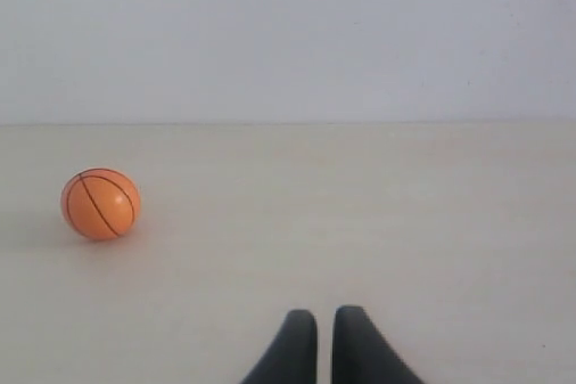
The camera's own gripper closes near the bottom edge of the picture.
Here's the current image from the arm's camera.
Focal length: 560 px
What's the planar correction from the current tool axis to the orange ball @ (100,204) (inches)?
It's 7.2 inches left and 2.9 inches down in the gripper's frame.
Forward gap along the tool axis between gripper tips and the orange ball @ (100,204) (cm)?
About 33.4 centimeters, forward only.
